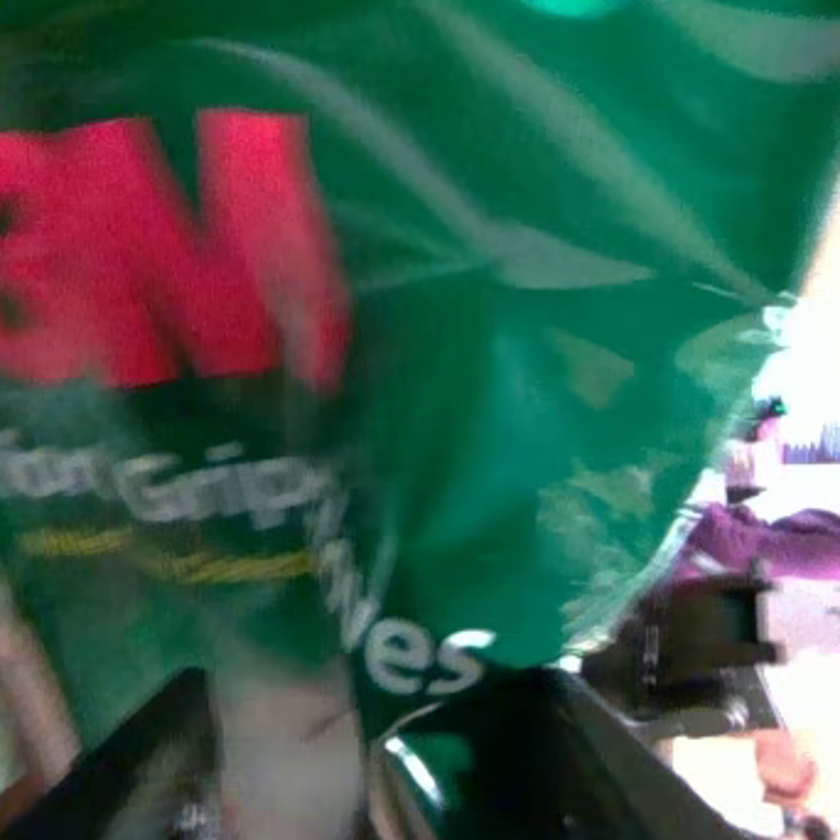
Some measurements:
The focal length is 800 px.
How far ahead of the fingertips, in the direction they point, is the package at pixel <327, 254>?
0.6 centimeters
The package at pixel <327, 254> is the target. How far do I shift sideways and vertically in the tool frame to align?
0.2 centimeters left, 5.3 centimeters up
